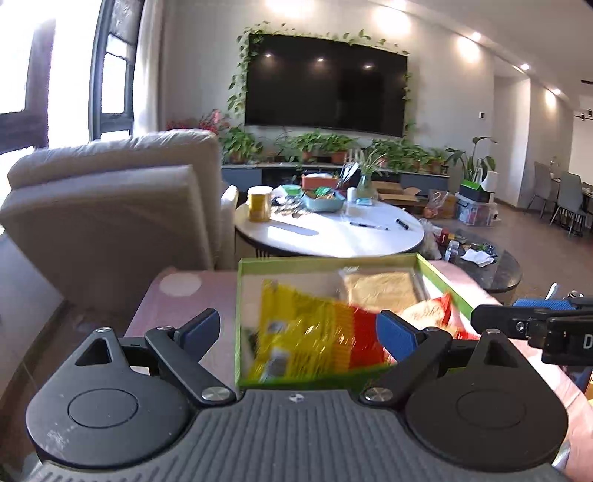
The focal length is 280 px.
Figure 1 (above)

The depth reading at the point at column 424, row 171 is 2.6m.
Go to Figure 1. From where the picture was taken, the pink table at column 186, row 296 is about 0.4m away.
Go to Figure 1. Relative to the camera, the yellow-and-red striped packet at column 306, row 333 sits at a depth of 0.2m.
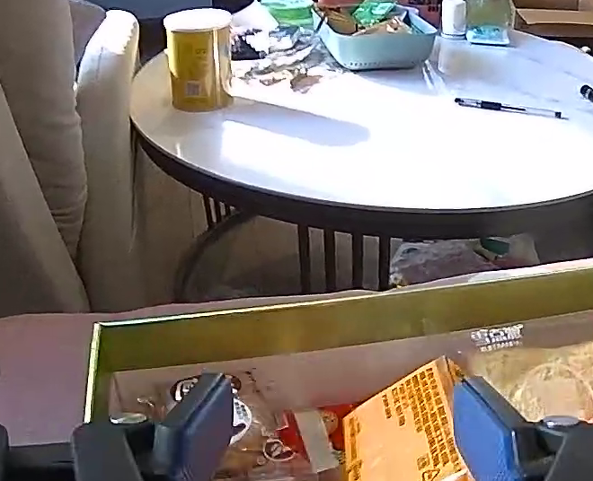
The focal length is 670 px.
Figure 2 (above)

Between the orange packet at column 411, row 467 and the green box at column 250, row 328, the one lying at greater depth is the green box.
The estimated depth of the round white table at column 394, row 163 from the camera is 0.7m.
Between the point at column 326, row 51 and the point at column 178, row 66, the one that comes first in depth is the point at column 178, row 66.
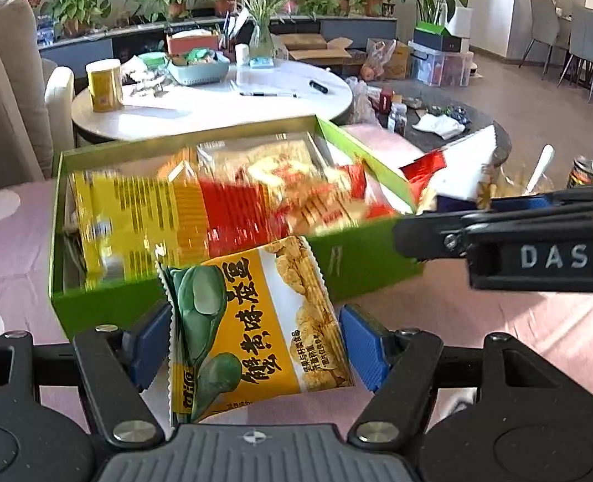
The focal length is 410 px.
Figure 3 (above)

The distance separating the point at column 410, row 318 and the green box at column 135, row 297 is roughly 0.2m.
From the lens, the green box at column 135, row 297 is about 0.2m away.
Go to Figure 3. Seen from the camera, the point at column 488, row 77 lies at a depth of 3.2m.
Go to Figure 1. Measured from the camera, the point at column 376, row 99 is 2.4m away.
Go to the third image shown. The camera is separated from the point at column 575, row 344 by 0.3m.
